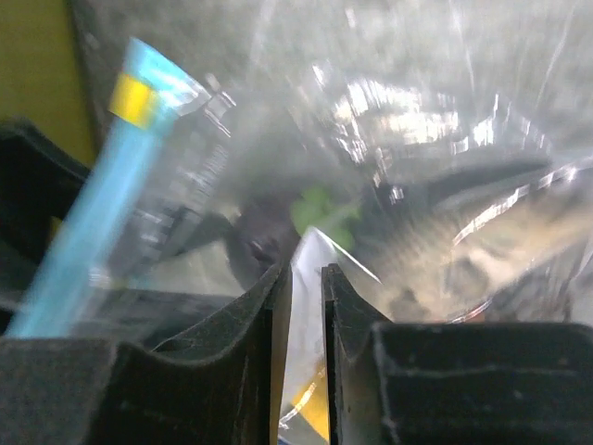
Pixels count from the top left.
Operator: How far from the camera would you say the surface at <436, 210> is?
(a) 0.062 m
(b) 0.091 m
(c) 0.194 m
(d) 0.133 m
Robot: (c)
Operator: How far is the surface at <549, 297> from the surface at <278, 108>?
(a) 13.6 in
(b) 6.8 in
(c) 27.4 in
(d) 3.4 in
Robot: (b)
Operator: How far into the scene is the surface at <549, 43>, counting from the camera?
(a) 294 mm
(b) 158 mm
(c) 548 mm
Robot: (b)
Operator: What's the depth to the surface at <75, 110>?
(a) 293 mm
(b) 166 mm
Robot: (a)
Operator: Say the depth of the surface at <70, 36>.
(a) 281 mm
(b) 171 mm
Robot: (a)
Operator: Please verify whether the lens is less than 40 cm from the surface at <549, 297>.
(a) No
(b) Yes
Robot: (b)
